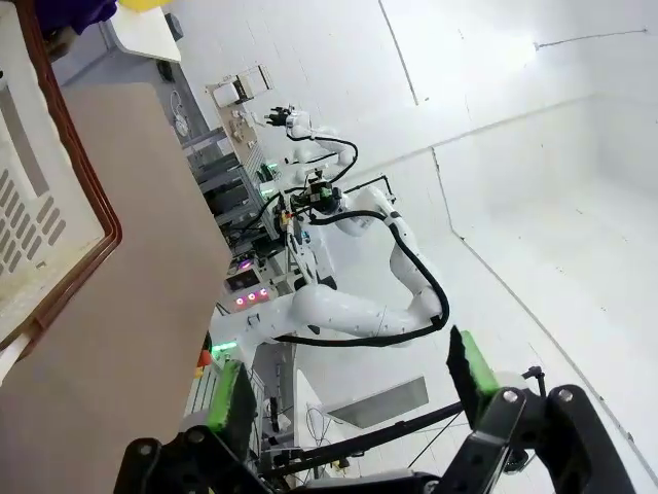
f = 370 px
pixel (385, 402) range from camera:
122.3 centimetres
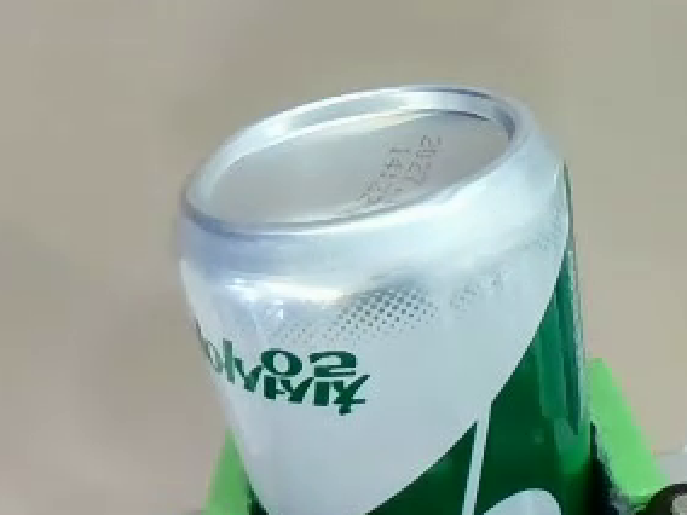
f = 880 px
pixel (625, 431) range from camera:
12.5 centimetres
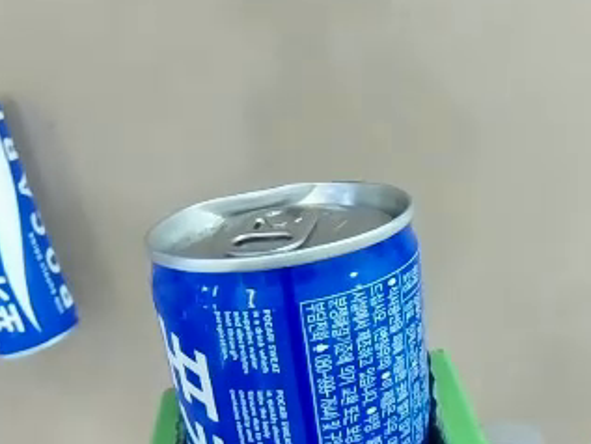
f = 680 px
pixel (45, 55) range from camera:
34.4 centimetres
